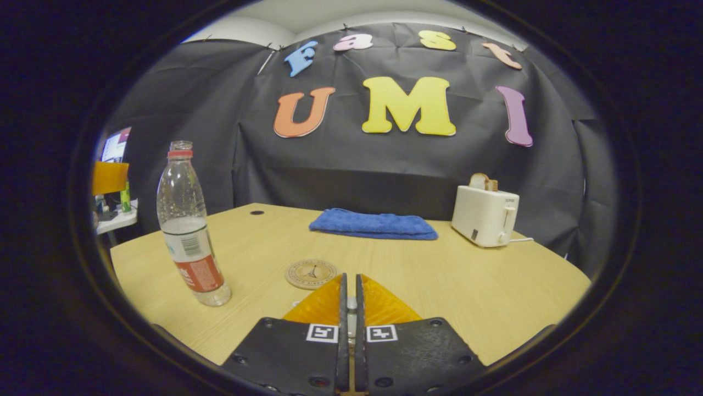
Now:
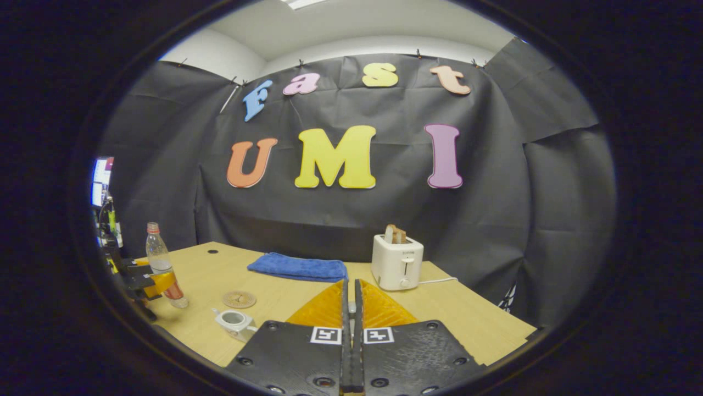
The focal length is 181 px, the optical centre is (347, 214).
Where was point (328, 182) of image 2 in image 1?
[403, 127]
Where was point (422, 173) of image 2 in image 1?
[499, 127]
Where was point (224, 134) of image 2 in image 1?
[266, 91]
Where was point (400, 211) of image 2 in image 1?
[481, 163]
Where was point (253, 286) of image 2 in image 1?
[326, 250]
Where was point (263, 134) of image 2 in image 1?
[316, 85]
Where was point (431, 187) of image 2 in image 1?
[509, 142]
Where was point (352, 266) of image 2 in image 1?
[431, 223]
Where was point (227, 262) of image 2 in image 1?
[277, 223]
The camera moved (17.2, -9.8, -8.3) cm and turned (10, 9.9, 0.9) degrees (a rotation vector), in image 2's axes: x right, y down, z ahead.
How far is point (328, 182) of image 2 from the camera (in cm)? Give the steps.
Match in image 1: (403, 127)
Lens distortion: too large to triangulate
Depth ≈ 72.9 cm
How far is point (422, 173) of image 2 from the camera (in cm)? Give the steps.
Match in image 1: (499, 127)
Lens distortion: too large to triangulate
Depth ≈ 63.0 cm
